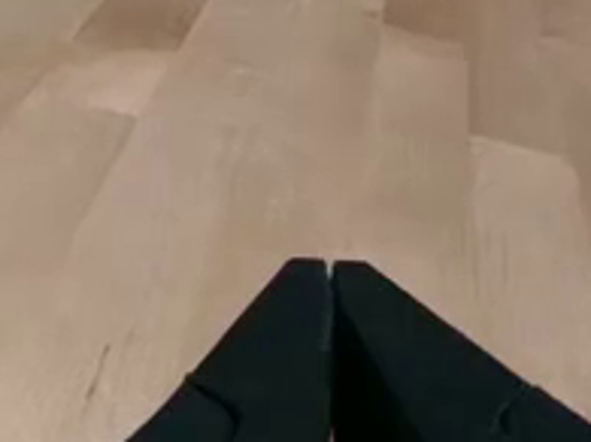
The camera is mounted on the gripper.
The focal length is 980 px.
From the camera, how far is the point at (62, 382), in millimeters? 285 mm.
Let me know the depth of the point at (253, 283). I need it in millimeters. 339 mm.
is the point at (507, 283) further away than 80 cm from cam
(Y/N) N.
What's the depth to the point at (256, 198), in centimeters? 37.9 cm.
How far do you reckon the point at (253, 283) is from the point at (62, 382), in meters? 0.080 m.
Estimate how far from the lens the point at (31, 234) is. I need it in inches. 13.1 in.
